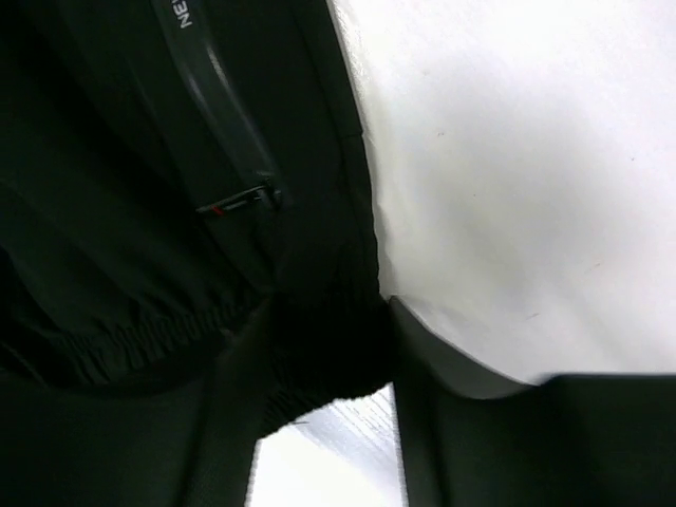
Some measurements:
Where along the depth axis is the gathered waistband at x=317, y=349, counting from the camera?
The estimated depth of the gathered waistband at x=317, y=349 from the camera is 15.0 cm.
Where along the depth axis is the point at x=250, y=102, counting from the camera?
The estimated depth of the point at x=250, y=102 from the camera is 12.8 cm.
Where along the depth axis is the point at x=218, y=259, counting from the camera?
The estimated depth of the point at x=218, y=259 from the camera is 14.7 cm.
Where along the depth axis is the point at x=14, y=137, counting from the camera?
The estimated depth of the point at x=14, y=137 from the camera is 13.2 cm.
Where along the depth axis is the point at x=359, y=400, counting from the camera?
The estimated depth of the point at x=359, y=400 from the camera is 16.5 cm.
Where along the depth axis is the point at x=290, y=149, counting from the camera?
The estimated depth of the point at x=290, y=149 from the camera is 13.1 cm.
